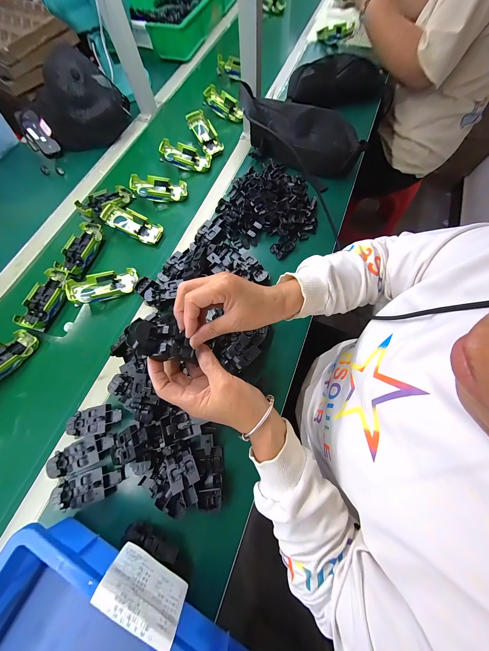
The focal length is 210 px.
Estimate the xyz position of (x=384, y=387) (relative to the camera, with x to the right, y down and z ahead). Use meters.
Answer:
(0.147, 0.065, 0.220)

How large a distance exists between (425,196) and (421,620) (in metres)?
2.077

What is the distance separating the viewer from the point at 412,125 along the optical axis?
0.736 metres

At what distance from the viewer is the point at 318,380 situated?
1.366 ft

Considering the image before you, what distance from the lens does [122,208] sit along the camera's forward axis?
522 millimetres

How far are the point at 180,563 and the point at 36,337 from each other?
47.3 cm

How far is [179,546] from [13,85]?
220.8 centimetres

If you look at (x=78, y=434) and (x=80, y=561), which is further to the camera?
(x=78, y=434)

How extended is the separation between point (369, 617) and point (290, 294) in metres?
0.305

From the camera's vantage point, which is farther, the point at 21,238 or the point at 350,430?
the point at 21,238

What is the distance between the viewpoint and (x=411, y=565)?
6.10 inches

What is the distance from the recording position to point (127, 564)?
266 mm

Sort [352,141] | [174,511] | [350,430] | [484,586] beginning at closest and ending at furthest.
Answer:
[484,586] → [350,430] → [174,511] → [352,141]

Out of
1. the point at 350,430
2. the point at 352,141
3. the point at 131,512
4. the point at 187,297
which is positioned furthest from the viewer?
the point at 352,141

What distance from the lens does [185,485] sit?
0.311 metres

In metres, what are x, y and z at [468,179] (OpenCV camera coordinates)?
(1.524, -0.996, 1.420)

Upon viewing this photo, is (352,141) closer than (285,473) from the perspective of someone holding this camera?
No

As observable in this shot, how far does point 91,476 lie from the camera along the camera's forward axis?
32.6 centimetres

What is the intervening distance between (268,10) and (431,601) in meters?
1.681

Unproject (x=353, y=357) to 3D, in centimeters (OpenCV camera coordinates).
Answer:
(15.8, 4.6, 30.3)

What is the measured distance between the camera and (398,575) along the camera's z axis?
161 millimetres

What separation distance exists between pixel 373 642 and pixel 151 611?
0.758ft

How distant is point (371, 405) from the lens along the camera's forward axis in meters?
0.231
